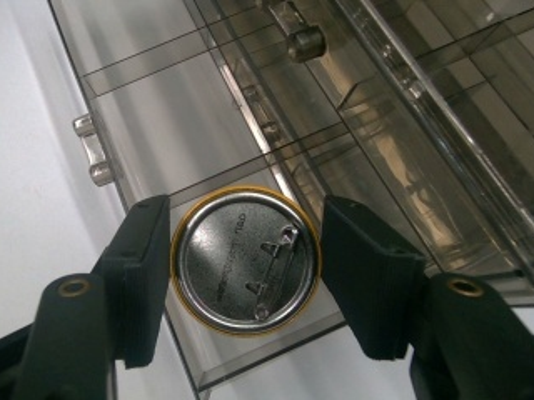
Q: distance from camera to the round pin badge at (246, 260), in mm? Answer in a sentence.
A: The round pin badge at (246, 260) appears at a camera distance of 86 mm.
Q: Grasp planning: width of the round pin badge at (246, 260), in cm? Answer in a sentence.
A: From the image, the width of the round pin badge at (246, 260) is estimated at 3.5 cm.
